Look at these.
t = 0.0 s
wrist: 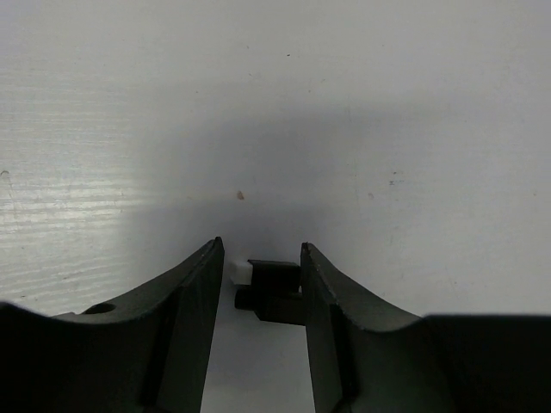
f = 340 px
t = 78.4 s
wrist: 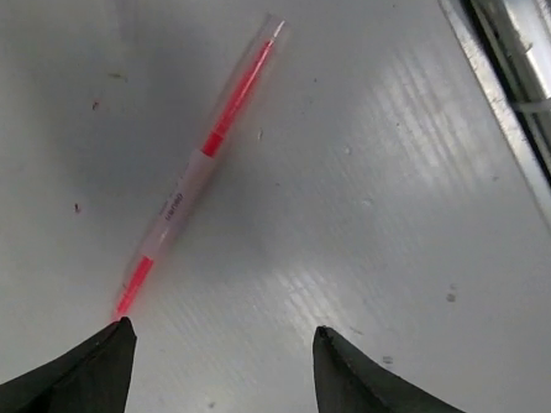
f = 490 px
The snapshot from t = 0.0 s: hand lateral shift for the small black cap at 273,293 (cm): right: 0.6
